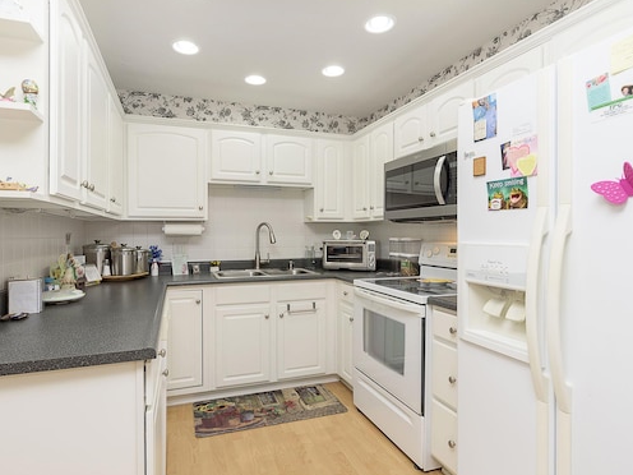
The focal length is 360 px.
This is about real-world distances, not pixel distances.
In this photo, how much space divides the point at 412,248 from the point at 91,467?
227cm

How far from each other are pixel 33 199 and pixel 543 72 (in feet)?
5.50

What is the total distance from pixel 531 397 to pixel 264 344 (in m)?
1.83

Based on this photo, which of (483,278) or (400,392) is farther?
(400,392)

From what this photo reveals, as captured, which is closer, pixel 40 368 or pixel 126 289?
pixel 40 368

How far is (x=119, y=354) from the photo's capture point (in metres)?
1.00

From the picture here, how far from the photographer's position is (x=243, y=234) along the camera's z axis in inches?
127

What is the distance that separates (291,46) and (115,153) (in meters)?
1.33

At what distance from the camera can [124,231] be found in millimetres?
2865

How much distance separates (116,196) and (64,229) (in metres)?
0.38

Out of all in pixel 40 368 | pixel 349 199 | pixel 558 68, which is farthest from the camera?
pixel 349 199

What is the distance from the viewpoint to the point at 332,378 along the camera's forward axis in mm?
2931

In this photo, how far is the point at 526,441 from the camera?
1.25 m

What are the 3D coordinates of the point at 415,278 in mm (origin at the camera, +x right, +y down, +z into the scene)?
(671, 281, 2516)

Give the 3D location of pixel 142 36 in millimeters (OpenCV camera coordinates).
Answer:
(-1026, -1181, 2054)

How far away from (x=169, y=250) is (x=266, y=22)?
192 cm

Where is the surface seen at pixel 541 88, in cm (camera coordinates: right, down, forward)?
(71, -47, 116)

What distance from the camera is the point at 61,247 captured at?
2.23 metres

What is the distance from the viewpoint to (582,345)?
1.06 metres

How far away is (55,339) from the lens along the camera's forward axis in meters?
1.13

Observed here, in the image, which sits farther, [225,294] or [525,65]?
[225,294]

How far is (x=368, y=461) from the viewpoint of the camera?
1942 millimetres

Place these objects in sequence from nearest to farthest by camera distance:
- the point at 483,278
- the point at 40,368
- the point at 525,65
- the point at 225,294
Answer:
the point at 40,368 → the point at 483,278 → the point at 525,65 → the point at 225,294
